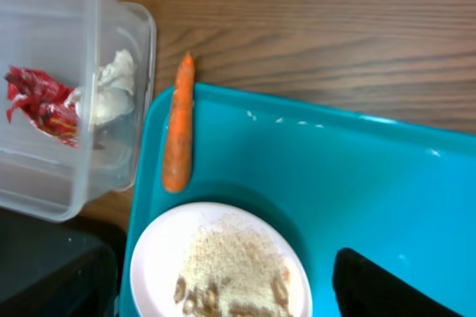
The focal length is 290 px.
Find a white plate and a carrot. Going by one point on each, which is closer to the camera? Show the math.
White plate: at (166, 238), depth: about 30.5 cm
Carrot: at (176, 173), depth: about 26.8 cm
Comparison: 26.8 < 30.5
Closer to the camera: carrot
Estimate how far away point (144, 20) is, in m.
0.27
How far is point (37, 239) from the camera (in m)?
0.36
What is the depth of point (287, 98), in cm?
26.5
